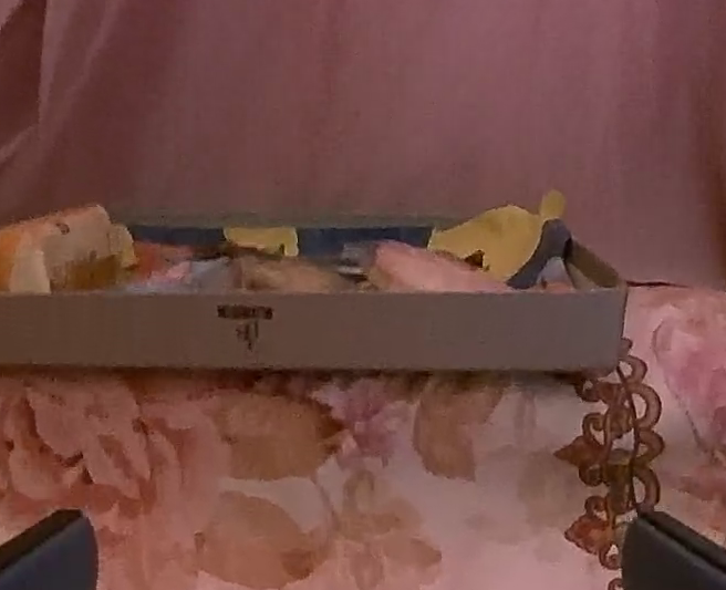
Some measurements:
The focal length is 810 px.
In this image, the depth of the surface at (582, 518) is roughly 35.4 cm.
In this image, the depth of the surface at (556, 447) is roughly 35.7 cm.
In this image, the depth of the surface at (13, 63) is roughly 52.7 cm.
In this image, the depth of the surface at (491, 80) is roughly 62.3 cm.
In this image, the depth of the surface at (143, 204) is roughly 63.6 cm.
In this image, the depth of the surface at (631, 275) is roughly 67.7 cm.
